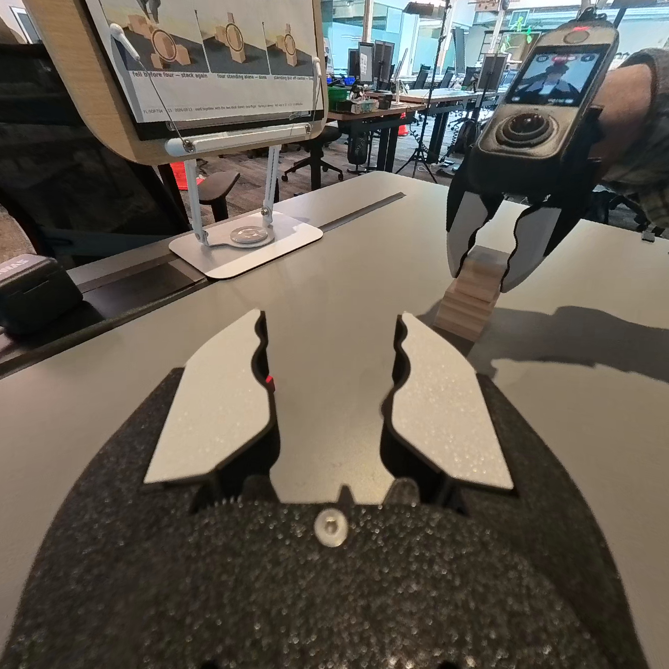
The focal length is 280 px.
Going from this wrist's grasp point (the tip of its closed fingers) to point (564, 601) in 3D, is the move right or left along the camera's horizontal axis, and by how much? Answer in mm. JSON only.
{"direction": "right", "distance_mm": 38}

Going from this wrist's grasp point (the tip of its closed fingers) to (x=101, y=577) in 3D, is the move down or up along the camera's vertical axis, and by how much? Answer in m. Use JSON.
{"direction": "down", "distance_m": 0.050}

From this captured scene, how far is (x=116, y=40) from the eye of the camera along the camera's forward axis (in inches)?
9.80

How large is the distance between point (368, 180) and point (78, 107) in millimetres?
656

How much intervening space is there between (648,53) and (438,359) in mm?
308

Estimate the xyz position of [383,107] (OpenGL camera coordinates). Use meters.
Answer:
(0.404, 1.859, -2.302)

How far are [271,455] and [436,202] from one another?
0.724 metres

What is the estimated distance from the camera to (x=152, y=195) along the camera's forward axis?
2.191 ft

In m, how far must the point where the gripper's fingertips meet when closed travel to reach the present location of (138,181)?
0.745

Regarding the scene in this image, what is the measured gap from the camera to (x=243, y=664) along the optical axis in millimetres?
36

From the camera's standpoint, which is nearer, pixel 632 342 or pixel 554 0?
pixel 632 342

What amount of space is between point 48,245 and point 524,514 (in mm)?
1191

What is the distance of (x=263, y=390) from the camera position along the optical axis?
0.082 meters

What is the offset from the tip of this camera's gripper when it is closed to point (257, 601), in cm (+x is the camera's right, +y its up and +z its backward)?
(-1.1, -4.9, 10.2)

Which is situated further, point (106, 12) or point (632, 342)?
point (632, 342)

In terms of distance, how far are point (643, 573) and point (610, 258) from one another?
1.636 feet

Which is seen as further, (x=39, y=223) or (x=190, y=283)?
(x=39, y=223)

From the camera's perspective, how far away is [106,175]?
63.0 centimetres

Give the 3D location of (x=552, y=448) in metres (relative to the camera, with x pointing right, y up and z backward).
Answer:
(0.181, -0.095, -0.233)

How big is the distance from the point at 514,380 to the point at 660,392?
0.141 m

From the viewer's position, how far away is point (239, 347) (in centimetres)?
9.9

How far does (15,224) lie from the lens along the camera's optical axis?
216.2 centimetres

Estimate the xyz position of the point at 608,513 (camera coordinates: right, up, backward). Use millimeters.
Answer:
(195, -127, -200)

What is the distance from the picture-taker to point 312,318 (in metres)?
0.345

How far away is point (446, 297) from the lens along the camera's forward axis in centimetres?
31.2

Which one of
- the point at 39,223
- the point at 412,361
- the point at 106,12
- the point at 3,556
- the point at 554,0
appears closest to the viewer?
the point at 412,361

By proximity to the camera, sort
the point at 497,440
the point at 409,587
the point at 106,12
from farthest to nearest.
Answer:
the point at 106,12, the point at 497,440, the point at 409,587
